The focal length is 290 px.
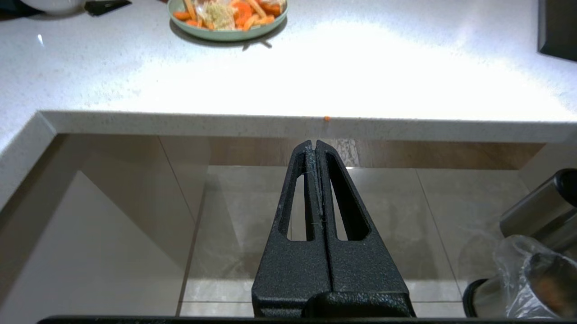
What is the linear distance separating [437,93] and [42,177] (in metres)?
0.52

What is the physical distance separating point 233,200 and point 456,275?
91.9cm

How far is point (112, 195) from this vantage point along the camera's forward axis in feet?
1.74

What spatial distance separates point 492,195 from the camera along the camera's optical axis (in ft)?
4.41

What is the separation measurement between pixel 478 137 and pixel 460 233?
3.292 ft

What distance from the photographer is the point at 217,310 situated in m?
0.98

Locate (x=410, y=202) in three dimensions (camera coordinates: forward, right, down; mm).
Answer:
(1306, 545, 161)

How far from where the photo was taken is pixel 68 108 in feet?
1.13

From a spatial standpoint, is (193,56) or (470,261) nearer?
(193,56)

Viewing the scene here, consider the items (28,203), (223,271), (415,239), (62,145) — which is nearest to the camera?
(28,203)

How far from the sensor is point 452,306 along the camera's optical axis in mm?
1020

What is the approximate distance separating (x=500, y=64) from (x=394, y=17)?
198mm

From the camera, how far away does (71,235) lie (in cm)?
43.3

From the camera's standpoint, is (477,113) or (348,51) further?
(348,51)

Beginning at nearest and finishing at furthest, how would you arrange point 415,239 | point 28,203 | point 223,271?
point 28,203, point 223,271, point 415,239

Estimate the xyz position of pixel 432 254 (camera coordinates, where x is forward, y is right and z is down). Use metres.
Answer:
(1.147, 0.565, 0.344)

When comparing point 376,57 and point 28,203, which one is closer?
point 28,203

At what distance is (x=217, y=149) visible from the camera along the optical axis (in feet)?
4.81

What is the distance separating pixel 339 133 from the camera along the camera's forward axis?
368 millimetres

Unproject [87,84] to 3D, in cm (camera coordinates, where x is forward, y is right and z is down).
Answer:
(37.3, -25.3, -10.3)

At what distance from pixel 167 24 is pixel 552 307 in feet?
4.11

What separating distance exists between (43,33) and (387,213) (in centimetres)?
121.2

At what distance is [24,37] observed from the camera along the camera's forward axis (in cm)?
44.8
